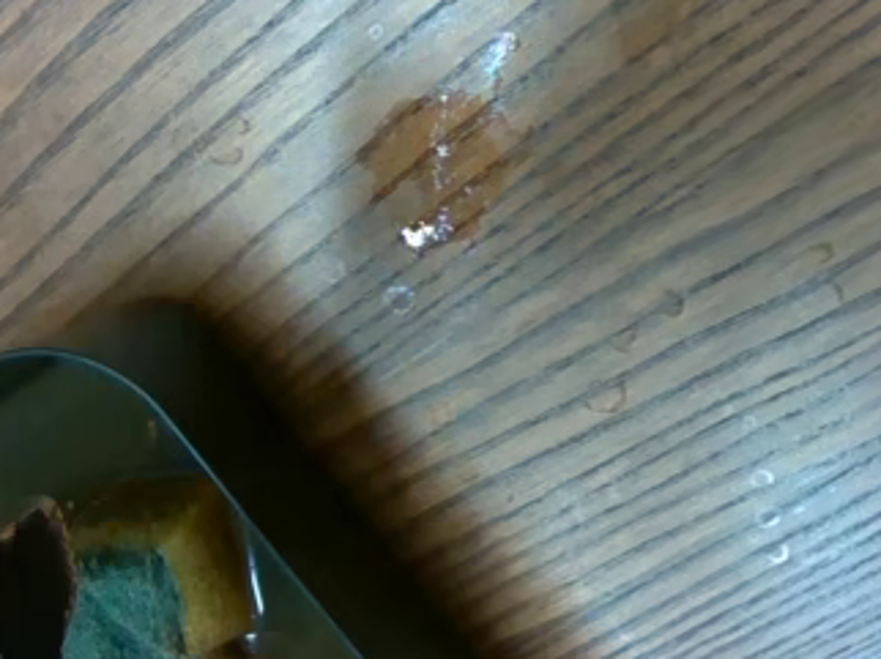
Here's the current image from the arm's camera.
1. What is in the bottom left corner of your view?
It is the rounded corner of a clear, glassy container with something green and yellowish-brown inside.
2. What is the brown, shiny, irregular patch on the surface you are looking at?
A wet-looking spill or stain
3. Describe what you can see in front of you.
I am looking at a wood-grain surface with a shiny brown spill on it and some small ring-shaped marks scattered around. Part of a clear container holding something green and yellowish-brown shows at the lower left, with a dark shadow beside it.
4. From the fingertips, how far forward (along the gripper axis) is the sponge seen at 119,611? (Unit: inches) Roughly is fine.
2 inches.
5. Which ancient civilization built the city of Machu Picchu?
Machu Picchu was built by the Inca.
6. Relative to where the hand is now, is the sponge seen at 119,611 left or right?
Easy: left.
